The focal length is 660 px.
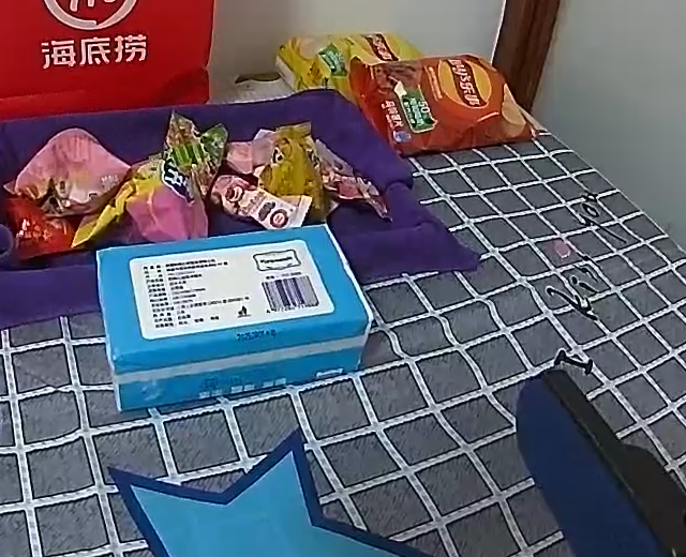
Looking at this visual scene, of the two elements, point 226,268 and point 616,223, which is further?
point 616,223

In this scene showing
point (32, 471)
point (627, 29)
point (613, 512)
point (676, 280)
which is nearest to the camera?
point (613, 512)

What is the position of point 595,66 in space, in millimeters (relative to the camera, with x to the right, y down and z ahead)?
(343, -269, 801)

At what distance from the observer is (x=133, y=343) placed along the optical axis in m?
0.352

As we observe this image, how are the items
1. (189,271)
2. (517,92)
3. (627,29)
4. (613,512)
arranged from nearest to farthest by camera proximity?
(613,512)
(189,271)
(627,29)
(517,92)

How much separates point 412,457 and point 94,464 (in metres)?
0.186

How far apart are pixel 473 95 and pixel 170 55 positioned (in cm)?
30.9

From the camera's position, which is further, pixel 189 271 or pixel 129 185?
pixel 129 185

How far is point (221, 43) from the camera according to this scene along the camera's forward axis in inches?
27.76

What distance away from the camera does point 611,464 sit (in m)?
0.089

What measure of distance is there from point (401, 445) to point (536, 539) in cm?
10.4

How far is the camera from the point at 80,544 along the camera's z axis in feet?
1.008

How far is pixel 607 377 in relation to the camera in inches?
17.97

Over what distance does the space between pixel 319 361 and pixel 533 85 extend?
662 millimetres

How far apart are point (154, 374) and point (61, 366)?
0.248 ft

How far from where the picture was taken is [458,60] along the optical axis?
26.26 inches

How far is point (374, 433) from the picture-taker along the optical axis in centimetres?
40.5

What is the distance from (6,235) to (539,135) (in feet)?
1.879

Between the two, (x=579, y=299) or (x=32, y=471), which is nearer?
(x=32, y=471)

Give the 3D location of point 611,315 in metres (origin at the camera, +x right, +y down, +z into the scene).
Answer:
(0.221, 0.035, 0.512)

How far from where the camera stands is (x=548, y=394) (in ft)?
0.356

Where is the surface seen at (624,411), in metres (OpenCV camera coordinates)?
(0.200, 0.098, 0.433)

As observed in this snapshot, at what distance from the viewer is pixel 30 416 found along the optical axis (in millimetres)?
360
